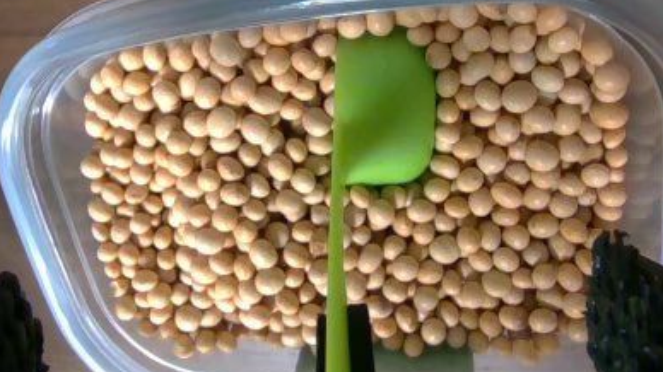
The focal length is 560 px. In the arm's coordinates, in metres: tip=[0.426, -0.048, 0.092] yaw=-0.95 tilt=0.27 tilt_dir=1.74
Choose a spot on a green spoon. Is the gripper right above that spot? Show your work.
Green spoon: at (383, 147)
Where the gripper would land: (341, 190)
Offset right in the picture ≈ 0.011 m
Offset up in the picture ≈ 0.013 m
Picture right, in the arm's axes = (cos(yaw), sin(yaw)) = (cos(-0.95), sin(-0.95)) = (0.582, -0.813)
Picture up, in the arm's axes = (-sin(yaw), cos(yaw)) = (0.813, 0.582)
Move = offset right * picture right + offset up * picture up = 0.011 * (0.582, -0.813) + 0.013 * (0.813, 0.582) = (0.017, -0.001) m
Goal = tip + move = (0.426, -0.048) + (0.017, -0.001) = (0.443, -0.049) m
Distance to move = sqrt(0.017^2 + (-0.001)^2) = 0.017 m
Lined up (within 0.02 m)? 0.017 < 0.02, so yes
